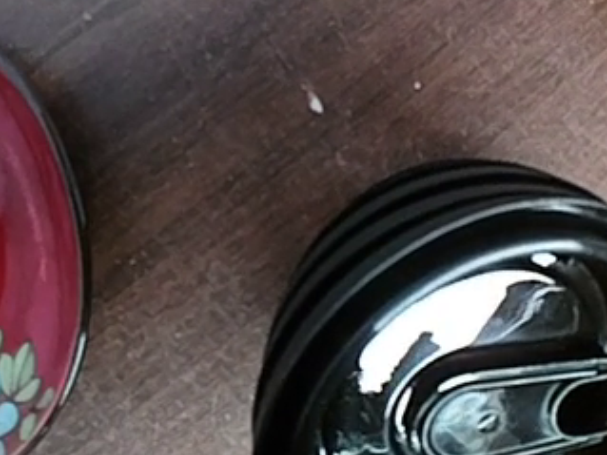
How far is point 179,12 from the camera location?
180 millimetres

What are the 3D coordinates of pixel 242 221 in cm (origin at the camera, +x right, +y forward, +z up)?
(-1.8, 18.4, 0.2)

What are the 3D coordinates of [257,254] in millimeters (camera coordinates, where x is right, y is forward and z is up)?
(-13, 185, -8)

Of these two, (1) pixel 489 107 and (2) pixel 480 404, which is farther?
(1) pixel 489 107

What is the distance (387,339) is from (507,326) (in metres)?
0.024

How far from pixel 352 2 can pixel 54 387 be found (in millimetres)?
141

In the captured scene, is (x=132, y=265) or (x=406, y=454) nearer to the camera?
(x=406, y=454)

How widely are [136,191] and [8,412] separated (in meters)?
0.078

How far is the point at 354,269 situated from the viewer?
0.099m

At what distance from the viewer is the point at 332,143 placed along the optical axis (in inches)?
7.20

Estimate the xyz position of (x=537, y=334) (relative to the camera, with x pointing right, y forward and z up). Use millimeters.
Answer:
(44, 114, -20)

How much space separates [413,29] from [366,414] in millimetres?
117

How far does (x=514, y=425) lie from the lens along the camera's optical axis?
11.4 centimetres

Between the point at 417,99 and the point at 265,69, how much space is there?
45mm

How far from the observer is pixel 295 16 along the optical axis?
0.180 meters

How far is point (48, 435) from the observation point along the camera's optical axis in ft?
0.619

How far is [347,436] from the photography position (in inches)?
4.31

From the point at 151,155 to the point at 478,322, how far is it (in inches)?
4.37

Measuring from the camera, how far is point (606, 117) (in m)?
0.183

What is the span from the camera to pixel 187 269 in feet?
0.607

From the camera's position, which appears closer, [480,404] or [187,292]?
[480,404]
